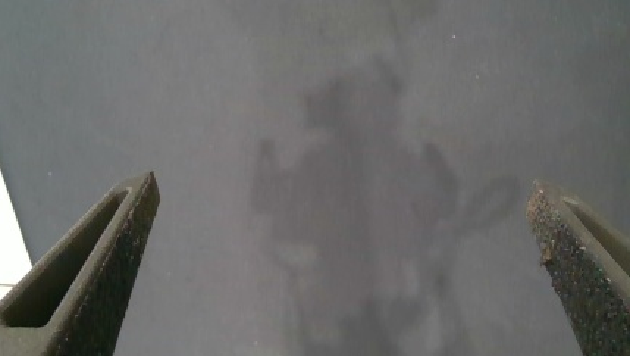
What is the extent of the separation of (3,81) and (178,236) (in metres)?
0.157

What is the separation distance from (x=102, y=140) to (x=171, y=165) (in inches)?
1.99

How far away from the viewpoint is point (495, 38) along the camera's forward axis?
0.293 metres

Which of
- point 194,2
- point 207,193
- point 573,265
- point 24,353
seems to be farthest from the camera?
point 207,193

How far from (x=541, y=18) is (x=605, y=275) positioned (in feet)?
0.793

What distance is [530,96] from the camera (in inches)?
11.74

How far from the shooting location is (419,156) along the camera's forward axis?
0.312 meters

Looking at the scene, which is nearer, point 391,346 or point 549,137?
point 549,137

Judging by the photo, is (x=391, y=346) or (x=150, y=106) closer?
(x=150, y=106)

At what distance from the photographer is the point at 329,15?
0.976 feet

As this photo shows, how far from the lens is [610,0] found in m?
0.284

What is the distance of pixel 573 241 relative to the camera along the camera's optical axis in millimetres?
102

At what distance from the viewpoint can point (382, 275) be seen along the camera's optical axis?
33.1 centimetres

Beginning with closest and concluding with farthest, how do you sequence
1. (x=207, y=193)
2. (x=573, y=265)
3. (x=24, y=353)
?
(x=24, y=353) → (x=573, y=265) → (x=207, y=193)

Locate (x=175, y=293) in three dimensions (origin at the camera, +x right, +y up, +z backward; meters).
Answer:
(-0.103, -0.086, -0.346)

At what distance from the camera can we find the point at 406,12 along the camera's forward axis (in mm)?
294

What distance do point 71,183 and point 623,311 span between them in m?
0.337

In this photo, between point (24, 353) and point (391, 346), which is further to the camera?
point (391, 346)

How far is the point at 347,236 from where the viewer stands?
0.327m

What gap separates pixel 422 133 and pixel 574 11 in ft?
0.362

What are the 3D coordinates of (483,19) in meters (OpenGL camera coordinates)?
(0.100, 0.094, -0.291)

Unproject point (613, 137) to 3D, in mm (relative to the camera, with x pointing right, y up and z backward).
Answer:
(184, 25, -299)

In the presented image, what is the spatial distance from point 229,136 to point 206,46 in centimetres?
5.8
